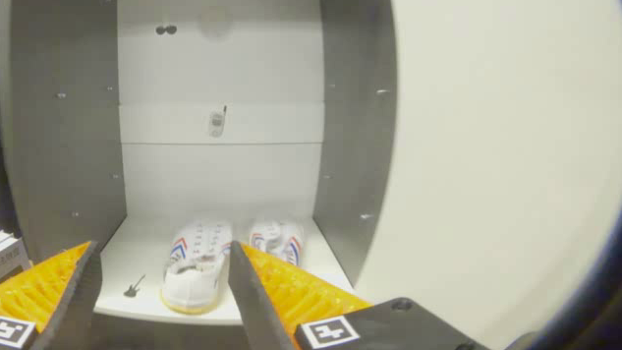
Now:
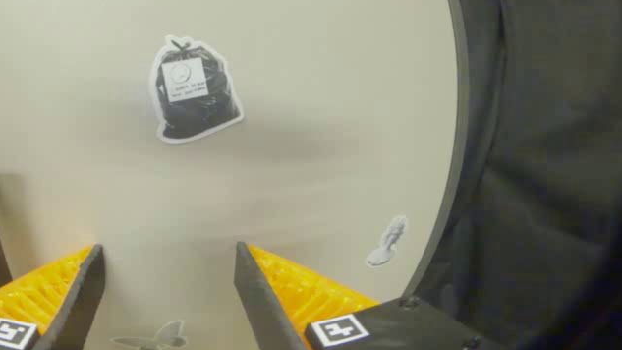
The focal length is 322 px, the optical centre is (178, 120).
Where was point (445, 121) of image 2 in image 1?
[401, 104]
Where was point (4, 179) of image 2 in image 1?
[38, 146]
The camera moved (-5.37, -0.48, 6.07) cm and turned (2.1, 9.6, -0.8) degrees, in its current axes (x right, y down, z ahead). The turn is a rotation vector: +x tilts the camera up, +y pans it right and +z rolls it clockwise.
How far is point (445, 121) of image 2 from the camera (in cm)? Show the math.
In image 1: (401, 104)
Lens distortion: too large to triangulate
Depth ≈ 17.0 cm
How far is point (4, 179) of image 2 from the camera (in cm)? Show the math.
In image 1: (38, 146)
Lens distortion: too large to triangulate
Depth ≈ 13.5 cm
